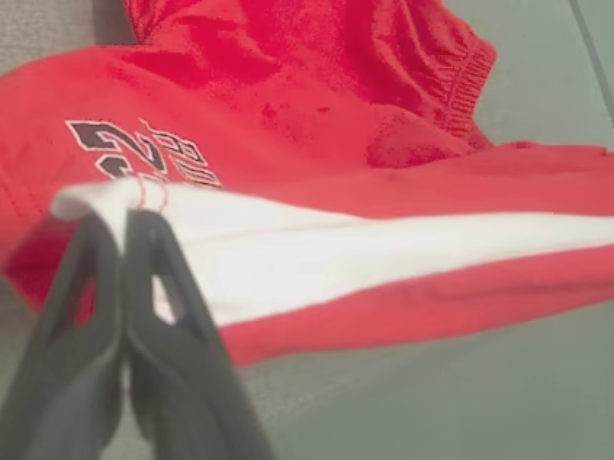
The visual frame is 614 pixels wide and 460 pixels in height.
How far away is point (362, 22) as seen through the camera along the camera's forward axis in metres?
0.363

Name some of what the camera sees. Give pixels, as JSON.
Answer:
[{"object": "shorts", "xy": [282, 61]}]

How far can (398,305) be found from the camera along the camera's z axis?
6.60 inches

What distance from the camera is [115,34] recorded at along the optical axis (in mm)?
291

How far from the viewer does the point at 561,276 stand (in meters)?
0.221

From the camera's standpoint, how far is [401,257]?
168 millimetres

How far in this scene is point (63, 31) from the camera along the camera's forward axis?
10.65 inches
